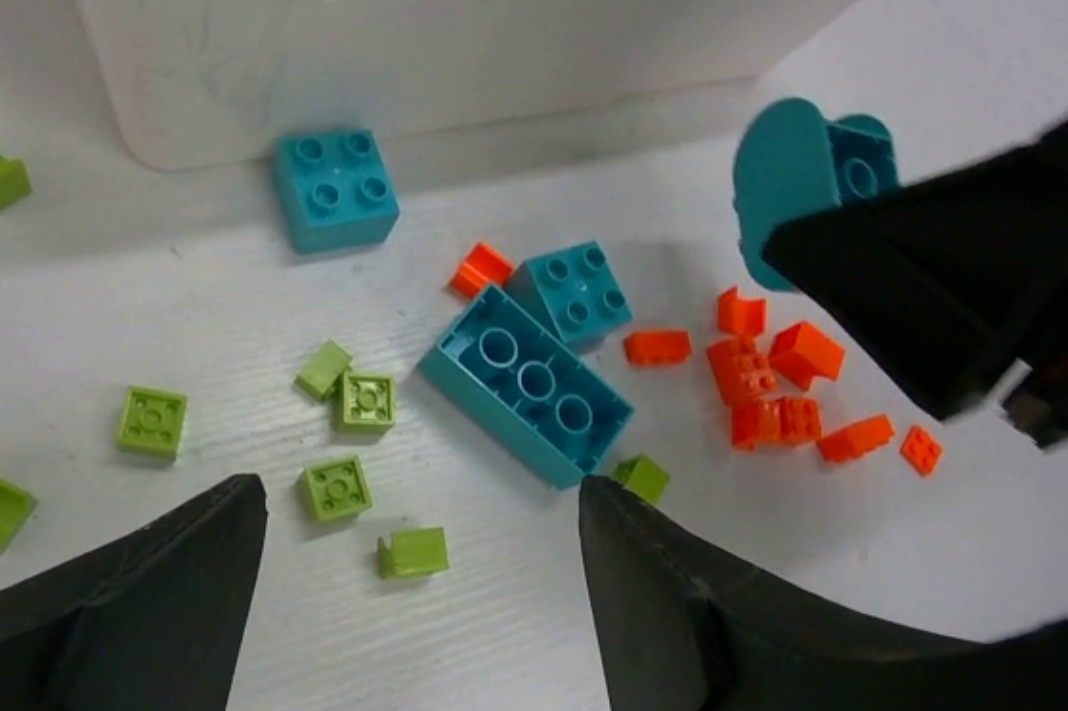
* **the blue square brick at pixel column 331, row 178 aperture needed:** 4 cm.
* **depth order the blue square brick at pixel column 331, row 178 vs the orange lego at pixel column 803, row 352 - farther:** The orange lego.
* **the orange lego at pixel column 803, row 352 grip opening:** 3 cm.
